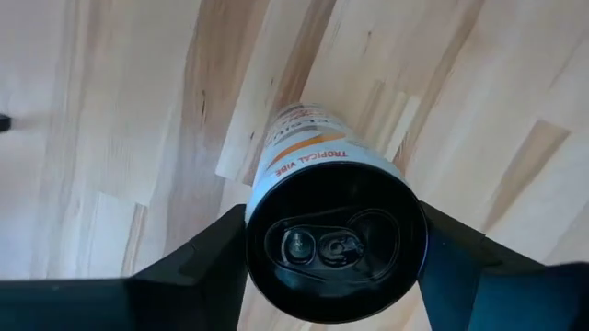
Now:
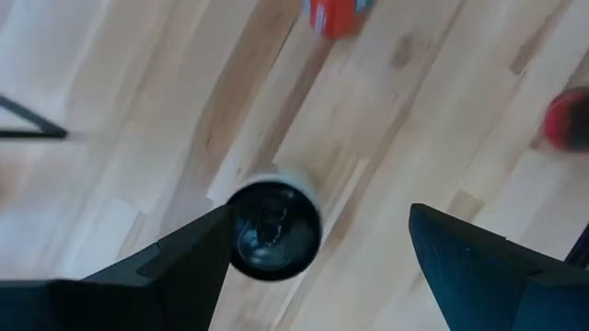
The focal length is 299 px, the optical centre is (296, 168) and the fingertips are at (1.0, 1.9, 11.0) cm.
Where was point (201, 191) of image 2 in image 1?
[207, 168]
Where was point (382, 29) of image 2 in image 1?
out of view
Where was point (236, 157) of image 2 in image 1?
[245, 117]
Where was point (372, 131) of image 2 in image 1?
[423, 55]
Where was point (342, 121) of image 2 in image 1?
[382, 47]
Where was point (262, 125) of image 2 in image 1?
[273, 67]
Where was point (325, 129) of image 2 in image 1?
[360, 62]
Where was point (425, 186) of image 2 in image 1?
[496, 118]
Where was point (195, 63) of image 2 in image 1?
out of view
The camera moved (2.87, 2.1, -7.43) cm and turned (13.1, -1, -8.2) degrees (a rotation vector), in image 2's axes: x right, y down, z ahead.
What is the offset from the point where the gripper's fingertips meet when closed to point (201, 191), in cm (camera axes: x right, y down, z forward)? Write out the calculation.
Same point in image 1: (207, 168)
Lens distortion: small
Without the rotation = (207, 168) rotated by (-13.1, 1, 8.2) degrees = (207, 224)
Shift in y = 224 − 191 = 33 px
Pixels from centre = 224 − 168 = 56 px
Depth = (focal length × move down − pixels from centre × move ahead) ÷ shift = (299 × 2.1 − 56 × (-7.43)) ÷ 33 = (627.9 − (-416.08)) ÷ 33 = 1043.98 ÷ 33 = 31.6 cm
Right of the camera = (x − centre x) × depth ÷ focal length = (201 − 296) × 31.6 ÷ 299 = -10.0 cm
Down from the camera = (y − centre y) × depth ÷ focal length = (191 − 168) × 31.6 ÷ 299 = 2.4 cm
From the fingertips = (right, down, depth) − fingertips = (-10.0, 2.4, 31.6) − (1.0, 1.9, 11.0) = (-11.0, 0.5, 20.6) cm
If I closed now, would that point be between the fingertips? no
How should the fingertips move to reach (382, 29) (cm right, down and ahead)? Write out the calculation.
Same point in image 1: out of view, so can't triangulate
Depth ≈ 29.4 cm
Right of the camera = (x − centre x) × depth ÷ focal length = (382 − 296) × 29.4 ÷ 299 = 8.5 cm
Down from the camera = (y − centre y) × depth ÷ focal length = (29 − 168) × 29.4 ÷ 299 = -13.7 cm
From the fingertips = (right, down, depth) − fingertips = (8.5, -13.7, 29.4) − (1.0, 1.9, 11.0) = (7.5, -15.6, 18.4) cm
If I closed now, would that point be between the fingertips? no
